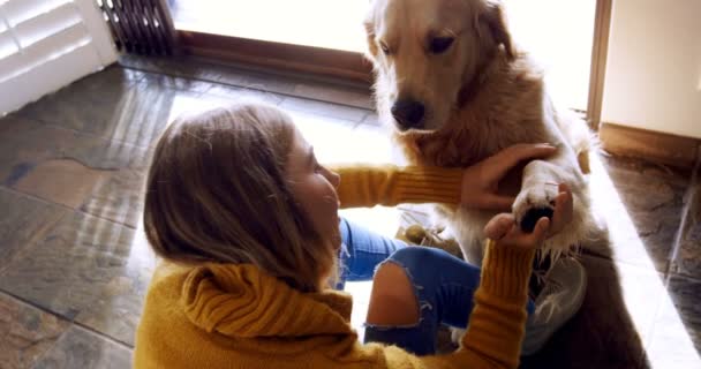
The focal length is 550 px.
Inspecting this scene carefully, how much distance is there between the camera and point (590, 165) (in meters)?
1.69

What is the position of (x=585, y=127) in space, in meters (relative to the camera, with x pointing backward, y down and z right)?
(-1.49, -0.15, 0.63)

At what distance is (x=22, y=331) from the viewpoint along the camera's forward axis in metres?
1.57

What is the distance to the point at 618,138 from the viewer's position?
68.3 inches

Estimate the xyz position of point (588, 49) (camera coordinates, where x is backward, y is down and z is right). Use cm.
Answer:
(-212, -52, 91)

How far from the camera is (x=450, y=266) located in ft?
3.79

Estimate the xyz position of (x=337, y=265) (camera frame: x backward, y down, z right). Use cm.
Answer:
(-97, 14, -2)

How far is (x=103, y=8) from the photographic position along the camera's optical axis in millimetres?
2705

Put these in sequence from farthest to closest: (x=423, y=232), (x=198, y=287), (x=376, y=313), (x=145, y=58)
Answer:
1. (x=145, y=58)
2. (x=423, y=232)
3. (x=376, y=313)
4. (x=198, y=287)

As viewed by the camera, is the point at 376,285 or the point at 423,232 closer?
the point at 376,285

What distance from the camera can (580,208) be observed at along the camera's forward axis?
3.60 feet

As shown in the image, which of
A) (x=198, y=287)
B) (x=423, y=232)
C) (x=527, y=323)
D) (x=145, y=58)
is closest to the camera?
(x=198, y=287)

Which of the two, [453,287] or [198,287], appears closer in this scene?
[198,287]

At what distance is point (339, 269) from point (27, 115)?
201cm

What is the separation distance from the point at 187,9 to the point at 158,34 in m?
0.33

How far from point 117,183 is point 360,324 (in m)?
1.13

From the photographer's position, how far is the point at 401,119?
1.17 meters

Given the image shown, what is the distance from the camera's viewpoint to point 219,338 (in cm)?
75

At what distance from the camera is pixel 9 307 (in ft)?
5.39

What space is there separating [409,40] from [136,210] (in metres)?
1.24

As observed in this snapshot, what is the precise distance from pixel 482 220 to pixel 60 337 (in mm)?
1193

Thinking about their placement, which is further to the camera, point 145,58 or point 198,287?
point 145,58

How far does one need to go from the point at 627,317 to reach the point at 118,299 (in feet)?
4.53
